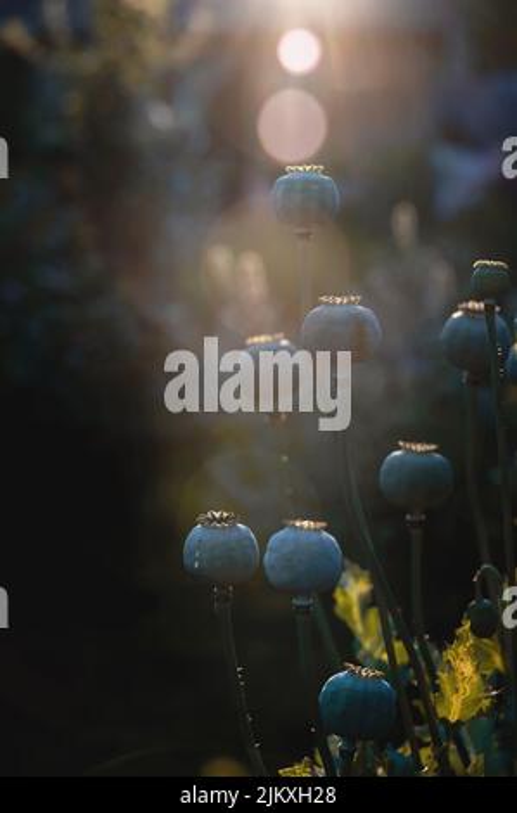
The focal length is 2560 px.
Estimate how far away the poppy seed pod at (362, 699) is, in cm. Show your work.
Endpoints: (318, 702), (396, 702)
True size: about 4.2 cm
Size in the image = 396 - 318 = 78 px
Depth = focal length * true size / size in the image = 2560 * 4.2 / 78 = 137.8 cm
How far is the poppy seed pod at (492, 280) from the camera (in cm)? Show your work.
Endpoints: (490, 259), (490, 300)
True size: about 2.2 cm
Size in the image = 300 - 259 = 41 px
Depth = focal length * true size / size in the image = 2560 * 2.2 / 41 = 137.4 cm
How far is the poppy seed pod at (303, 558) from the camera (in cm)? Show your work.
Endpoints: (262, 558), (343, 558)
True size: about 4.3 cm
Size in the image = 343 - 262 = 81 px
Depth = focal length * true size / size in the image = 2560 * 4.3 / 81 = 135.9 cm
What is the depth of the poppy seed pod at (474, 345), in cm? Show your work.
Endpoints: (475, 301), (475, 379)
True size: about 4.4 cm
Size in the image = 379 - 301 = 78 px
Depth = focal length * true size / size in the image = 2560 * 4.4 / 78 = 144.4 cm
